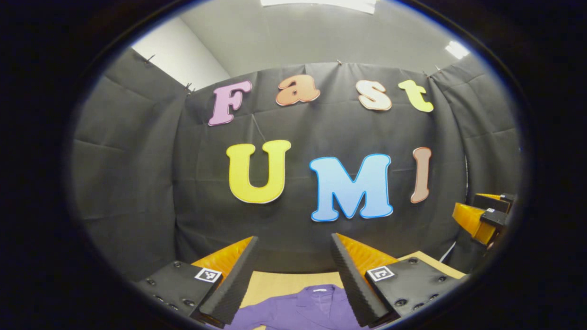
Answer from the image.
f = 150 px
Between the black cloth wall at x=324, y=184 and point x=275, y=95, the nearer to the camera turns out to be the black cloth wall at x=324, y=184.
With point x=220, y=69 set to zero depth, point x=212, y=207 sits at -135.6 cm.
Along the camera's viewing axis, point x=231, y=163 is 81.4 cm out.
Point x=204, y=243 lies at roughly 75.8 cm from the camera.
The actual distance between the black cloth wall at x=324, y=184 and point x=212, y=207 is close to 66.5 cm.
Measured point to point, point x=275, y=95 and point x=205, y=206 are 90.2 cm apart.
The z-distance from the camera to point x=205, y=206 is 79.4 cm.
